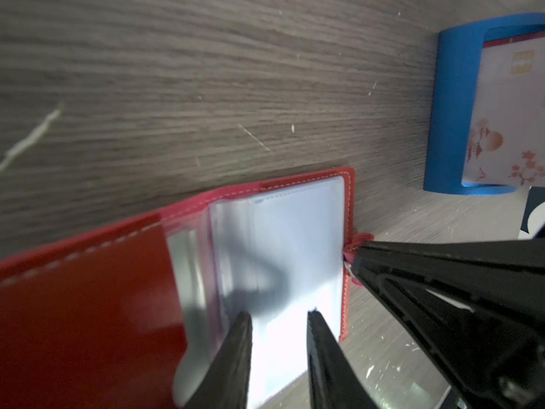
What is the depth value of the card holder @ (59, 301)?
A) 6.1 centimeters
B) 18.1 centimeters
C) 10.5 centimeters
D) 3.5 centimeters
A)

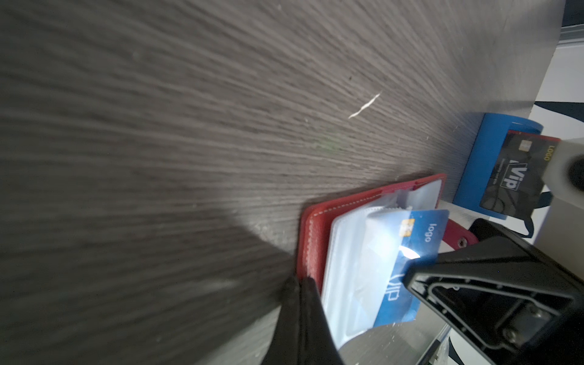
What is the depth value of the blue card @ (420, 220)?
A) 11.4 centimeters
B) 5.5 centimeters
A)

